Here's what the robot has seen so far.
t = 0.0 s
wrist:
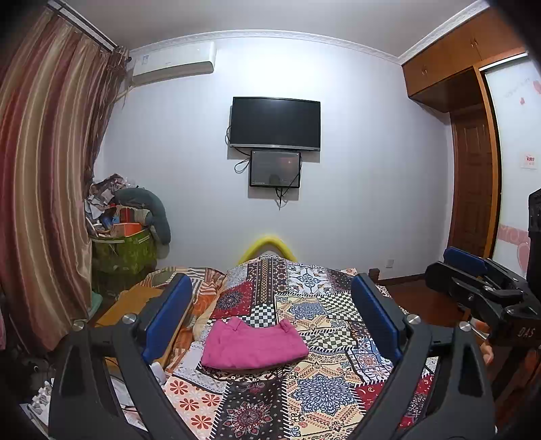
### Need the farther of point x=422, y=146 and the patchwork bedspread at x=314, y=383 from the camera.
Point x=422, y=146.

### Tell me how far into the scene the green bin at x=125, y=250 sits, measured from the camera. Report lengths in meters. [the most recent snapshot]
Approximately 1.24m.

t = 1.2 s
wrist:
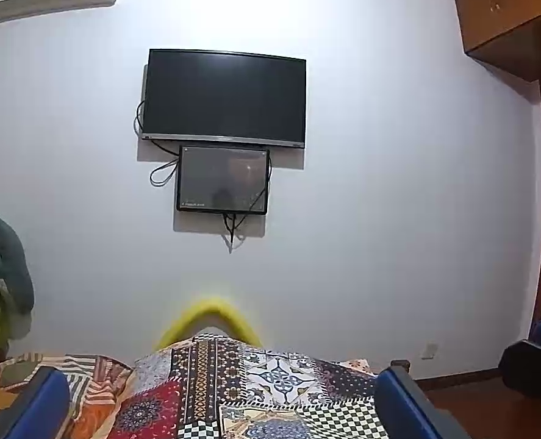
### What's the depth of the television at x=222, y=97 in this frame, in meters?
Approximately 1.61m.

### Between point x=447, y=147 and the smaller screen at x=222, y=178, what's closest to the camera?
The smaller screen at x=222, y=178.

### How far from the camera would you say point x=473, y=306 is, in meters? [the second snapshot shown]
Approximately 2.02m.

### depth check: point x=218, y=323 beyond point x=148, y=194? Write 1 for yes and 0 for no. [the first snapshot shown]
0

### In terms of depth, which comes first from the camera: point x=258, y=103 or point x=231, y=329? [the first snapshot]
Point x=231, y=329.

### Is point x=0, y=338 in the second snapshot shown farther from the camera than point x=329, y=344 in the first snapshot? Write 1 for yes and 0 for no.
1

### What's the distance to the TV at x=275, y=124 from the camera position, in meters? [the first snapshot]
Approximately 1.53m.

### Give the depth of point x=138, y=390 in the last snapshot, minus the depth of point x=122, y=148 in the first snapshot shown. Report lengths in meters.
-0.71m.

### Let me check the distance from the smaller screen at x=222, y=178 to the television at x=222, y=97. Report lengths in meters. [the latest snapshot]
Approximately 0.37m.

